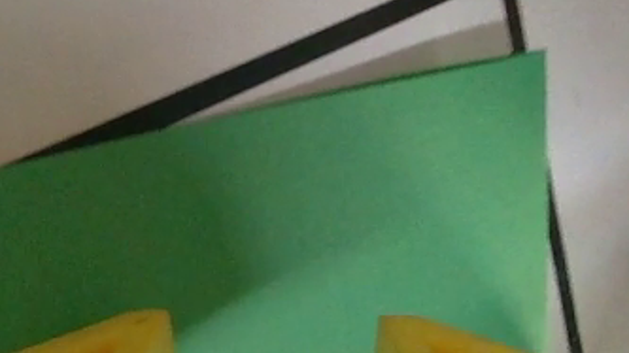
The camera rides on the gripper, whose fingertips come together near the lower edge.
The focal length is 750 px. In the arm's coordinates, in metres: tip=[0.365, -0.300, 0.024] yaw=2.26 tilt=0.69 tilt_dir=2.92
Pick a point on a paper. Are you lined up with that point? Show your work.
Paper: pixel (284, 187)
Spot straight below the gripper: (224, 318)
Error right in the picture ≈ 0.010 m
Error up in the picture ≈ 0.018 m
Picture right, in the arm's axes = (cos(yaw), sin(yaw)) = (cos(2.26), sin(2.26)) = (-0.636, 0.772)
Picture up, in the arm's axes = (-sin(yaw), cos(yaw)) = (-0.772, -0.636)
Move = error right × picture right + error up × picture up = 0.010 × (-0.636, 0.772) + 0.018 × (-0.772, -0.636) = (-0.020, -0.004) m
Goal = tip + move = (0.365, -0.300) + (-0.020, -0.004) = (0.345, -0.304) m
Length of the move = √((-0.020)² + (-0.004)²) = 0.02040 m
Lined up (within 0.02 m)? 0.02040 ≥ 0.02, so no
